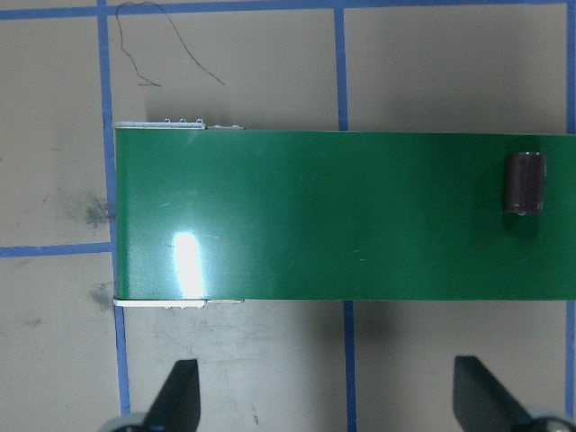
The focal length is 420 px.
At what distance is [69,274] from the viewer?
0.436 m

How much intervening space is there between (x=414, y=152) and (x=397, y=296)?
132mm

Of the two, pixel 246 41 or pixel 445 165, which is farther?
pixel 246 41

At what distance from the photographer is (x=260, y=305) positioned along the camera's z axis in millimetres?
443

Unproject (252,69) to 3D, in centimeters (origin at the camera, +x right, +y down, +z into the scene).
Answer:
(-4.1, -15.1, 43.2)

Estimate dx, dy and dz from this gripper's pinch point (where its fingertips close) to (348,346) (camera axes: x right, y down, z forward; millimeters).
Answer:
(49, 83, 286)

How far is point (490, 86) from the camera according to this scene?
1.444 feet

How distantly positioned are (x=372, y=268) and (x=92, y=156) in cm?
30.5

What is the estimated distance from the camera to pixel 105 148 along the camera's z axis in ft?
1.413

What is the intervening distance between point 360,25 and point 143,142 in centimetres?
25.1

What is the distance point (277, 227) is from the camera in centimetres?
37.5

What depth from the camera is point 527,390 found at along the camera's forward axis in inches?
17.94

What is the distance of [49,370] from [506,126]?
0.550m

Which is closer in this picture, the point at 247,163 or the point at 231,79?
the point at 247,163

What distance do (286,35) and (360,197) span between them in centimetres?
19.1

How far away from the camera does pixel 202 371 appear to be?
0.444 metres

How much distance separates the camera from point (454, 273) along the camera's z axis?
0.382m

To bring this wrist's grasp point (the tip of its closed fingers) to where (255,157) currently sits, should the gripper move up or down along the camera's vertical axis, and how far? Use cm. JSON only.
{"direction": "up", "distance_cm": 11.0}

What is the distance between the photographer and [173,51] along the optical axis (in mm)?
429

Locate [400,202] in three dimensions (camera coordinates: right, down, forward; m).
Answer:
(0.098, -0.011, 0.379)

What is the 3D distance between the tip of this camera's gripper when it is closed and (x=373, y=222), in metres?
0.232

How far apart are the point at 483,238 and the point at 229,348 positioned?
278mm

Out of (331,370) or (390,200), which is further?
(331,370)

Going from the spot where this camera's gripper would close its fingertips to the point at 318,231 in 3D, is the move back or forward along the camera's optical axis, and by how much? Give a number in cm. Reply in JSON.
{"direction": "forward", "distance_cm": 21.6}

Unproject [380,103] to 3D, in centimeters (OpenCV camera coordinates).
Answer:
(9.3, -11.8, 43.7)
